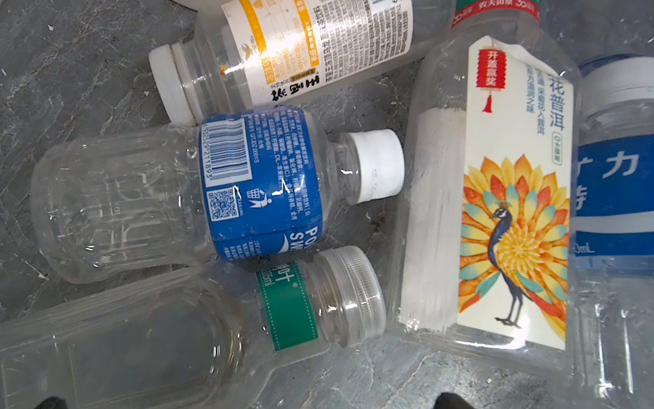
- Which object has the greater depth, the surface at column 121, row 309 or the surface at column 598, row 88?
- The surface at column 598, row 88 is more distant.
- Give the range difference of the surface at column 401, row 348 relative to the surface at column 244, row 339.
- The gap is 61 mm.
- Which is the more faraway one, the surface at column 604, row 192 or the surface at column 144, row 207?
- The surface at column 604, row 192 is further.
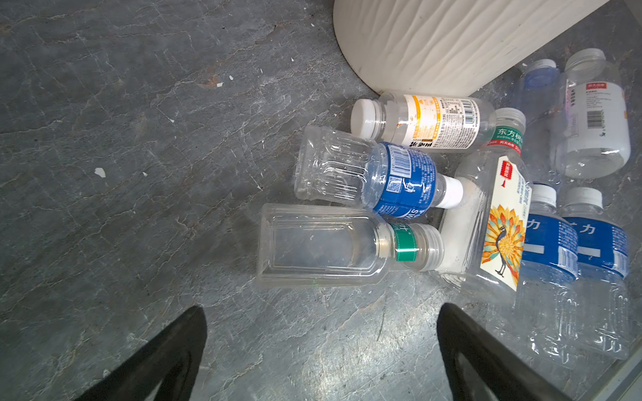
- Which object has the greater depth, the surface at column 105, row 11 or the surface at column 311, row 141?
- The surface at column 105, row 11 is more distant.
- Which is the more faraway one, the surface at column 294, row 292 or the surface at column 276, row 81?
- The surface at column 276, row 81 is further.
